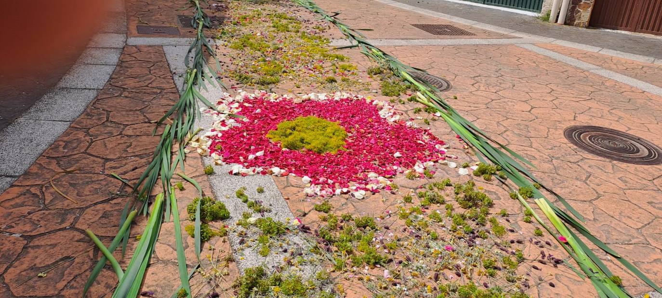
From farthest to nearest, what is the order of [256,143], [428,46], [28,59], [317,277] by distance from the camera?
1. [428,46]
2. [28,59]
3. [256,143]
4. [317,277]

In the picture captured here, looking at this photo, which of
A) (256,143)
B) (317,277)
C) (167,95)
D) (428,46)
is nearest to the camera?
(317,277)

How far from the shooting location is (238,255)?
2.89m

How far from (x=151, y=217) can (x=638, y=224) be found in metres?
3.73

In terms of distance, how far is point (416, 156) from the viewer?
14.2 ft

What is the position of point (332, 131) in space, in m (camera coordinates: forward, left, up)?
(4.62, -0.02, 0.18)

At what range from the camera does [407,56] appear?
7613 millimetres

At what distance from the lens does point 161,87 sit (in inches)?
219

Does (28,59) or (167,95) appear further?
(28,59)

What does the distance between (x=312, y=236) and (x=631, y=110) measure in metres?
4.92

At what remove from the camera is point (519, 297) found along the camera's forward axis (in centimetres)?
266

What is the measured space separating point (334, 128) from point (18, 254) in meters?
2.90

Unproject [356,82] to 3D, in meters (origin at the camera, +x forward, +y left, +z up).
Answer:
(6.26, -0.36, 0.94)

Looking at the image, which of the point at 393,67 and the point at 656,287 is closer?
the point at 656,287

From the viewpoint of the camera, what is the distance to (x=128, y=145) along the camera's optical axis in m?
4.20

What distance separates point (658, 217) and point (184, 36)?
713 cm

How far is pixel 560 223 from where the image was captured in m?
3.33

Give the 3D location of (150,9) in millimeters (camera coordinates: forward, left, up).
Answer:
(9602, 3930, 3030)

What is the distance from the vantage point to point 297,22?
954 cm

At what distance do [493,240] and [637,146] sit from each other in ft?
8.96

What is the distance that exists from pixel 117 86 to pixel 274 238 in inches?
141

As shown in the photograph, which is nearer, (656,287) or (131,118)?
(656,287)

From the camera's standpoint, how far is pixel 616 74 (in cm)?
720
